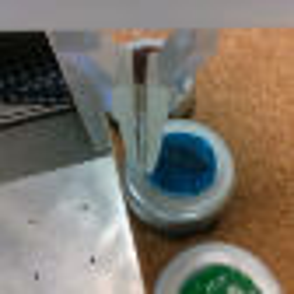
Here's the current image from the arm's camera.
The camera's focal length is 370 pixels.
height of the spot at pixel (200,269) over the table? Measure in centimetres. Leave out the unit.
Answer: 3.8
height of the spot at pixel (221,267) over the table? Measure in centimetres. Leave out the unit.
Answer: 3.9
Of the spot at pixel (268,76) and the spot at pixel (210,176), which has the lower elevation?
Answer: spot at pixel (268,76)
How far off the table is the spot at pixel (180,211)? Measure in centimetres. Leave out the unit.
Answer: 3.7
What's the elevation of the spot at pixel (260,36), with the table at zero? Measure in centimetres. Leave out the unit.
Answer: 0.0
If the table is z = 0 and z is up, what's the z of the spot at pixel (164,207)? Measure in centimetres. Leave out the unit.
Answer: 3.8
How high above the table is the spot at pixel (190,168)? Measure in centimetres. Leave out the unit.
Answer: 4.5
